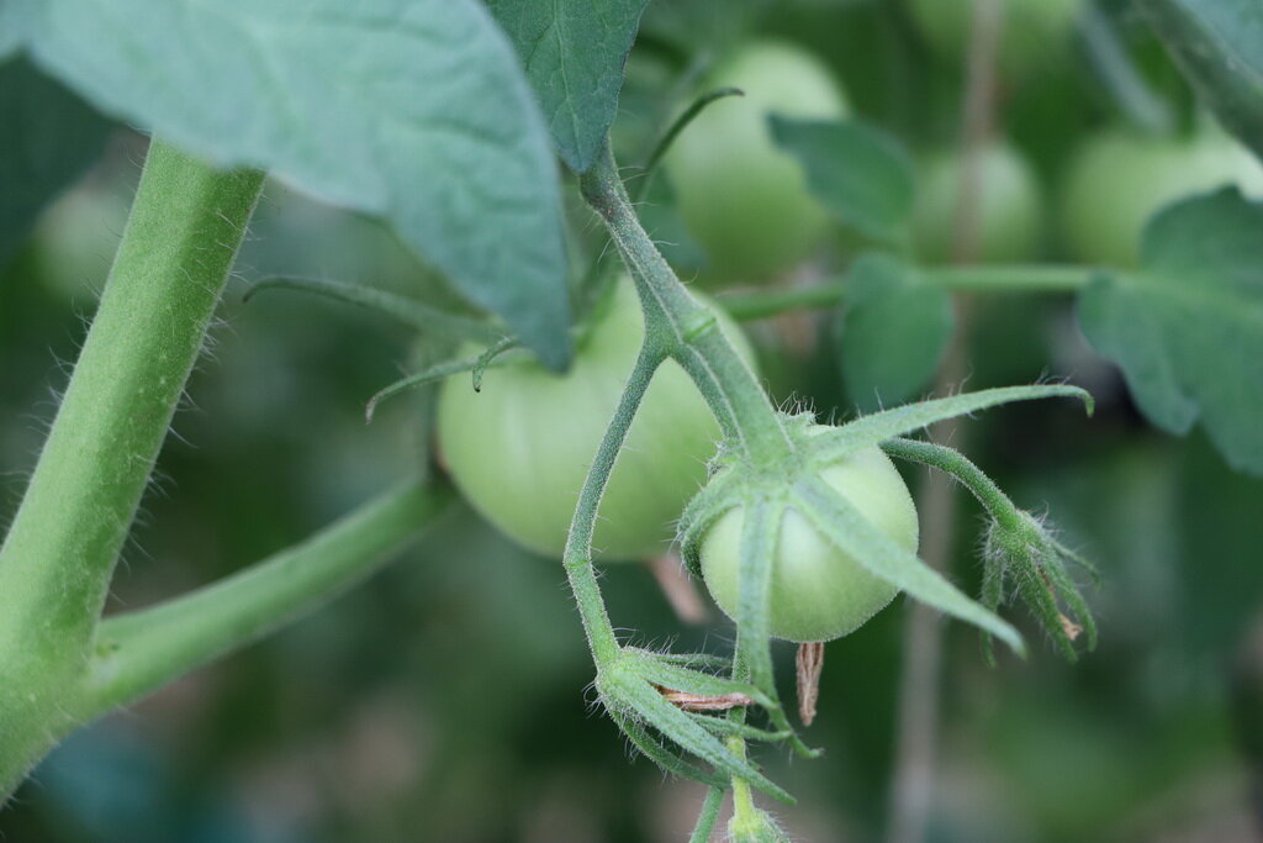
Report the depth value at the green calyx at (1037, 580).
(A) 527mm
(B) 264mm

(B)

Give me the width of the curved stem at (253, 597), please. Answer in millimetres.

10mm.

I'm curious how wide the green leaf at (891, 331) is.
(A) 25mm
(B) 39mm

(A)

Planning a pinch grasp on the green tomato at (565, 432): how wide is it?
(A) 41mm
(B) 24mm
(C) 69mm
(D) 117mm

(A)

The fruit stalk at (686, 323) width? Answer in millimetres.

8mm.

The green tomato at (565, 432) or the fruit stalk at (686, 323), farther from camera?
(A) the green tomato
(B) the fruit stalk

(A)

